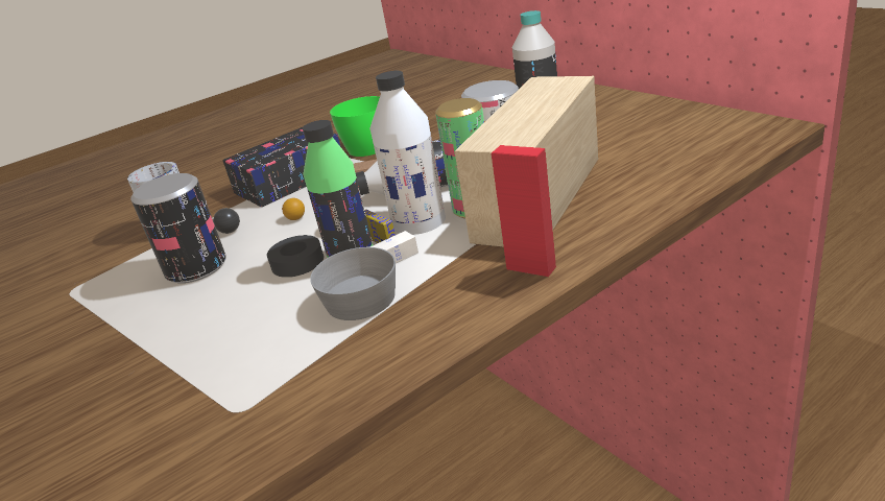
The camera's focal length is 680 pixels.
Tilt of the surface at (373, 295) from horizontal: 79 degrees
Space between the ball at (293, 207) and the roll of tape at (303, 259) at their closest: 2.9 inches
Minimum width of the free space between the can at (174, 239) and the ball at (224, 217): 1.3 inches
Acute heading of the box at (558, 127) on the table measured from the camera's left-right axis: 64 degrees
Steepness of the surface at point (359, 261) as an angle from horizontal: 79 degrees
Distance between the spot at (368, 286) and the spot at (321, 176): 4.8 inches
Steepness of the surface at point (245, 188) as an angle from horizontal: 90 degrees
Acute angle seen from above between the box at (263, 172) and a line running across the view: 42 degrees
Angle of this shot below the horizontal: 30 degrees
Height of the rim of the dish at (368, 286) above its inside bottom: 1.2 inches
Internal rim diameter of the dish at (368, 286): 3.3 inches
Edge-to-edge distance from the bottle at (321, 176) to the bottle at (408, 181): 1.6 inches
